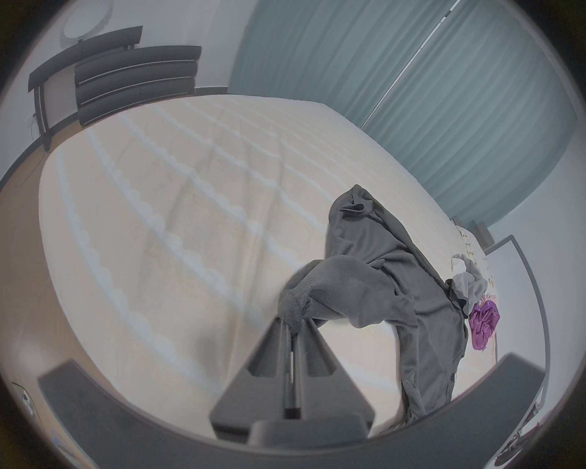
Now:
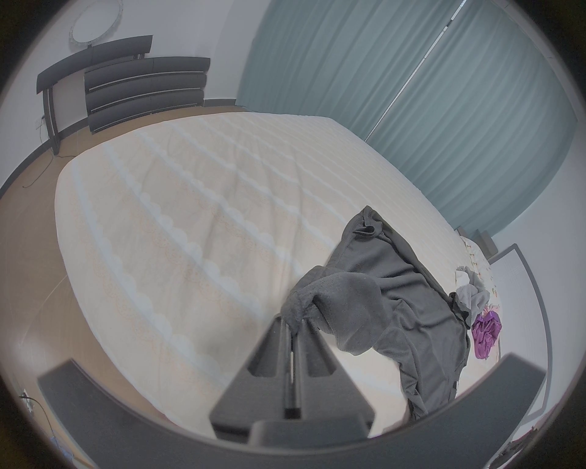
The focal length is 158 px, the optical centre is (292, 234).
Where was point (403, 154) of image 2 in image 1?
[398, 141]
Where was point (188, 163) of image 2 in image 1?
[163, 140]
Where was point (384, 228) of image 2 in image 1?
[375, 207]
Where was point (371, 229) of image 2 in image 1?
[360, 207]
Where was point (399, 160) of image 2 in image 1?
[394, 147]
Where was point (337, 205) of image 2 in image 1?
[322, 181]
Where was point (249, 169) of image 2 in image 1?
[227, 144]
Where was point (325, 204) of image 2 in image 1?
[309, 180]
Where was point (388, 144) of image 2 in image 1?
[384, 132]
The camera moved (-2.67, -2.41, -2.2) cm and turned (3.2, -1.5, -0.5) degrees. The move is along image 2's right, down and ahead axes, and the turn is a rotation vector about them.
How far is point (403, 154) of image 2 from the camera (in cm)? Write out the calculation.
Match in image 1: (398, 141)
Lens distortion: too large to triangulate
Depth ≈ 114.4 cm
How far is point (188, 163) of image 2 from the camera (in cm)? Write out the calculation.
Match in image 1: (163, 140)
Lens distortion: too large to triangulate
Depth ≈ 22.7 cm
